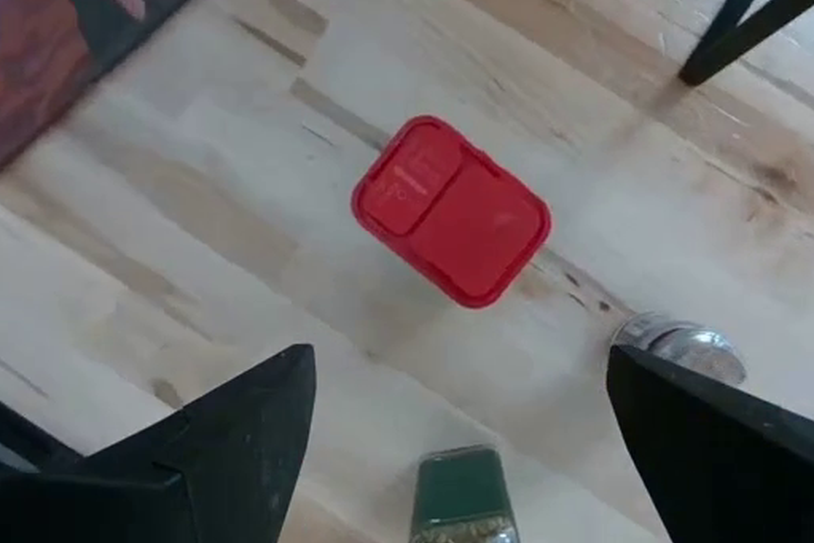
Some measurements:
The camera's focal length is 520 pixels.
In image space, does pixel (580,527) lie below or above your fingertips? Below.
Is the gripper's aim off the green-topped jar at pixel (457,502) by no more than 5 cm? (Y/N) N.
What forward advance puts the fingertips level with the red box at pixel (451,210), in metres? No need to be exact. 0.09
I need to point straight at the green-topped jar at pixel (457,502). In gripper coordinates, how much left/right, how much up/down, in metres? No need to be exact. 0.01 to the right / 0.11 down
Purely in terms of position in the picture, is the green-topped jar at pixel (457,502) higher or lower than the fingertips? Lower.
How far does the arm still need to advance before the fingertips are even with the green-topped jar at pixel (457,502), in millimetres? 75
